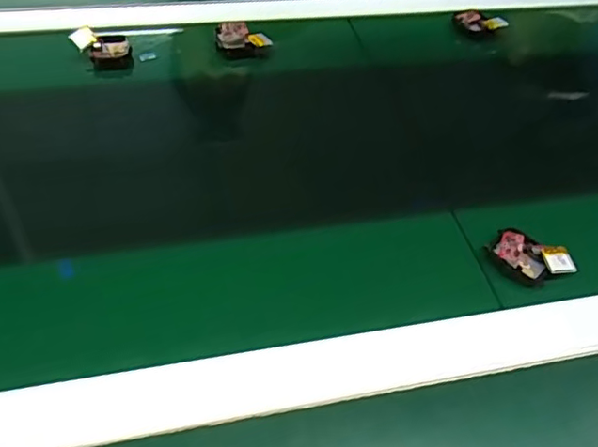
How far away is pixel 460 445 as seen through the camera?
319mm

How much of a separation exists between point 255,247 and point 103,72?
255 millimetres

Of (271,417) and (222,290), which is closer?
(271,417)

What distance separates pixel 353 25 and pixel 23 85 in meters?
0.368

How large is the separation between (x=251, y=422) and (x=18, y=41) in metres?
0.473

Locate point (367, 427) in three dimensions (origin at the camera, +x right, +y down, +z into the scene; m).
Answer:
(0.038, 0.115, 0.316)

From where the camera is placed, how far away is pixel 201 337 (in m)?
0.416

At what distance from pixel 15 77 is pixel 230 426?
473 mm

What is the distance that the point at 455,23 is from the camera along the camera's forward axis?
0.640 m

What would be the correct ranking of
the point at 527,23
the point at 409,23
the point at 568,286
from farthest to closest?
the point at 527,23 > the point at 409,23 > the point at 568,286

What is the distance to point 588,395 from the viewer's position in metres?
0.339

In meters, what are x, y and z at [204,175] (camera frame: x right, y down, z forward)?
(-0.203, -0.104, 1.209)

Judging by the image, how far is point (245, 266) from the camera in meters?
0.435

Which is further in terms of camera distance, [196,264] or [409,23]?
[409,23]

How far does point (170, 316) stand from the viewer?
0.418m

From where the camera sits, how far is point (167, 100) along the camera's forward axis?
3.606 feet

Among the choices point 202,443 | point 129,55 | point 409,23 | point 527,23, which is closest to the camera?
point 202,443

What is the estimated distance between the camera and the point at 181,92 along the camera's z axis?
1112 millimetres

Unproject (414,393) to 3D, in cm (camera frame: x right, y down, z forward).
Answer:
(6.9, 10.1, 33.5)

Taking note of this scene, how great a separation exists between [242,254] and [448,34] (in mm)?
378

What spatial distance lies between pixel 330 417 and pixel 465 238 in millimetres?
183

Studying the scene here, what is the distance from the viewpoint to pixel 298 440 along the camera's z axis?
1.023 ft

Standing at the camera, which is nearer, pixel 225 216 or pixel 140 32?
pixel 140 32
